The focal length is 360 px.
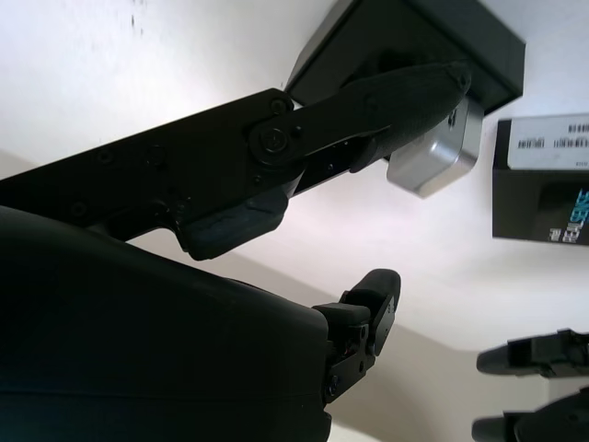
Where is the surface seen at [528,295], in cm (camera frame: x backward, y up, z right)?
(-44.8, -9.1, 28.3)

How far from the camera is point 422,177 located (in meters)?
0.17

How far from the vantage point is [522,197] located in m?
0.22

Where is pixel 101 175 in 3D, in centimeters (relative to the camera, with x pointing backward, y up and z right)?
(-7.2, 0.9, -4.0)

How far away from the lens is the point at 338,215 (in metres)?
0.40

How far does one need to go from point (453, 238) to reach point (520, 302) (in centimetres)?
18.9

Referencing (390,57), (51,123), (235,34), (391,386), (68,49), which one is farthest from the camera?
(391,386)

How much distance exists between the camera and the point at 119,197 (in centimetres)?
7.2

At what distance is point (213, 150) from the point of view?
80mm

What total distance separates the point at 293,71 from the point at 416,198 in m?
0.17

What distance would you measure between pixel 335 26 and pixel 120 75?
238mm

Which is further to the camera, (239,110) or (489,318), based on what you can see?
(489,318)

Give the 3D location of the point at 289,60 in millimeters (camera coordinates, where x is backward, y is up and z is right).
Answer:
(-228, 102, -8)

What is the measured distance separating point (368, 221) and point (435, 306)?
0.952ft

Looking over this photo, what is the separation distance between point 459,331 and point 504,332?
0.09m

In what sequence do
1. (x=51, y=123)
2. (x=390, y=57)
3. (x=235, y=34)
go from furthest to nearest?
(x=51, y=123) → (x=235, y=34) → (x=390, y=57)

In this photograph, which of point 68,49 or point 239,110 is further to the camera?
point 68,49

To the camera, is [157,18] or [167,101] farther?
[167,101]

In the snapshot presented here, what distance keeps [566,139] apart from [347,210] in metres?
0.21

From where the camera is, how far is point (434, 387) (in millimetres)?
901

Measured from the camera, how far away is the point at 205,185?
0.256 ft

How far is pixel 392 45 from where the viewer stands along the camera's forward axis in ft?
0.51

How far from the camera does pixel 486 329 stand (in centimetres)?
63.6
